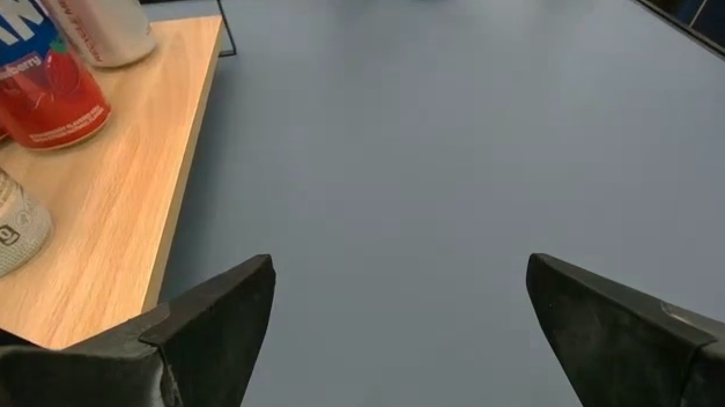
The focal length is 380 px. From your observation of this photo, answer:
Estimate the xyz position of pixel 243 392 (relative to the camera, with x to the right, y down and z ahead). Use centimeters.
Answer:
(-2.8, 4.5, 8.7)

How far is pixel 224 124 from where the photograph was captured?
39.5 centimetres

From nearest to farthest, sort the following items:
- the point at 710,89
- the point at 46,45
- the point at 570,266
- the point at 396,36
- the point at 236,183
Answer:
1. the point at 570,266
2. the point at 46,45
3. the point at 236,183
4. the point at 710,89
5. the point at 396,36

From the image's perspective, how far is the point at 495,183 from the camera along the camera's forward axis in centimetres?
31.6

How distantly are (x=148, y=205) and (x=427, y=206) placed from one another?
0.661 feet

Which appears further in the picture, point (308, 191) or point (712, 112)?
point (712, 112)

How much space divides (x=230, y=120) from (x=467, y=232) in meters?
0.270

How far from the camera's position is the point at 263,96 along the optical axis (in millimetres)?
426

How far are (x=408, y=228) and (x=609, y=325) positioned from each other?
0.212 m

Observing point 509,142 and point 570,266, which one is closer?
point 570,266

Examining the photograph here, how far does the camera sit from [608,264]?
9.92 inches

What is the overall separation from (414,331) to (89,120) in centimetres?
28.5

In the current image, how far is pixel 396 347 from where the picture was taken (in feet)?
0.721

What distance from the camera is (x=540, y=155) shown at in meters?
0.337

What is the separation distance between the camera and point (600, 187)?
11.97 inches

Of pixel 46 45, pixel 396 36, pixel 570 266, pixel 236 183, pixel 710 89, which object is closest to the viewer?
pixel 570 266

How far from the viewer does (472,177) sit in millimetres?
322

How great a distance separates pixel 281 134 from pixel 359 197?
0.119m

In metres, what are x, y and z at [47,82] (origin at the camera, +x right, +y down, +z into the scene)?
(-0.213, -0.082, 0.255)

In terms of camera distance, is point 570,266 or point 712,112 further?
point 712,112

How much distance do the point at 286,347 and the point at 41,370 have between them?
197 mm

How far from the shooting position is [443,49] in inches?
19.13

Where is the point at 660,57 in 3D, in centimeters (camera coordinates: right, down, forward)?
(36.7, -18.0, 45.5)
